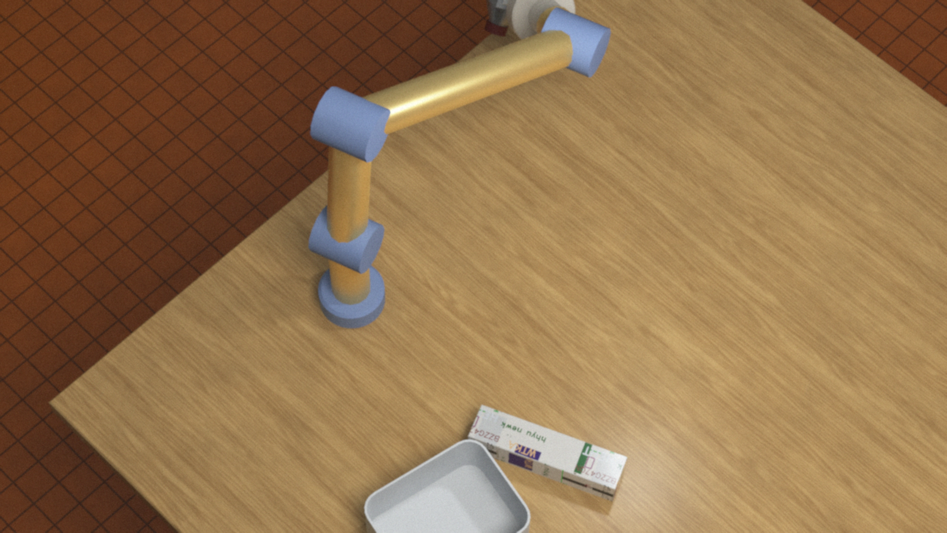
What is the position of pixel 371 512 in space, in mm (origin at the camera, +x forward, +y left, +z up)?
(2315, 122, -294)

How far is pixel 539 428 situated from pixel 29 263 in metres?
1.452

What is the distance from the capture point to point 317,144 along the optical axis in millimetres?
3628

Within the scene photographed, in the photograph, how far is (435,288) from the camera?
8.205ft

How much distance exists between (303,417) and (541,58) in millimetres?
535

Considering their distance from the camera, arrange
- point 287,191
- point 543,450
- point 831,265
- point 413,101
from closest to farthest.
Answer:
point 413,101
point 543,450
point 831,265
point 287,191

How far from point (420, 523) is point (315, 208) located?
46.6cm

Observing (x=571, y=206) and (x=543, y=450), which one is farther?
(x=571, y=206)

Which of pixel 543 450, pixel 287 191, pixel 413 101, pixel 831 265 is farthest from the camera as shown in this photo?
pixel 287 191

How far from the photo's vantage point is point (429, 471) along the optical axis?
7.642 ft

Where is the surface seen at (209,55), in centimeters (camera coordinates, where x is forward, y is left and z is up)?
(372.4, 50.8, 40.6)

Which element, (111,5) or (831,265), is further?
(111,5)

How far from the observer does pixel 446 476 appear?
7.779 feet

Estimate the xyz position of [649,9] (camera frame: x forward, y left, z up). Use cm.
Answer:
(271.9, -24.7, 36.0)

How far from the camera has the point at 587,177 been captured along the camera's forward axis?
8.480 feet

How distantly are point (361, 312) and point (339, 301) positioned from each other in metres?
0.031

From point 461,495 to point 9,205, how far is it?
4.964 feet

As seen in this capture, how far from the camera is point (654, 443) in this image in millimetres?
2399

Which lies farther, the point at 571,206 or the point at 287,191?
the point at 287,191

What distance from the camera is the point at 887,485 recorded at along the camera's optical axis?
2375 millimetres

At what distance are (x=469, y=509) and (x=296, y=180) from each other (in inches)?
53.51

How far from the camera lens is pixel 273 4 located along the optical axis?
3.784m

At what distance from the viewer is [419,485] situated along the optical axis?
2348 mm
